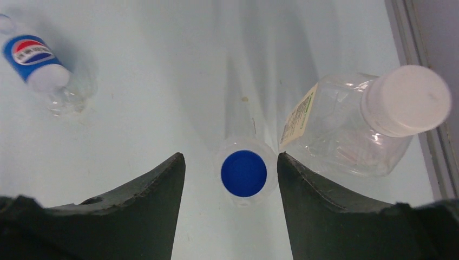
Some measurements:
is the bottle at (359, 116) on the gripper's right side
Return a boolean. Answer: true
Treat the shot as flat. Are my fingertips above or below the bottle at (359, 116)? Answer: below
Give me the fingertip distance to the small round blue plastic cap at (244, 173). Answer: approximately 0.013 m
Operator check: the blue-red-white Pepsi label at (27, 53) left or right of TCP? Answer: left
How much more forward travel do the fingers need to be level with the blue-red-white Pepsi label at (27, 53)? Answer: approximately 0.230 m
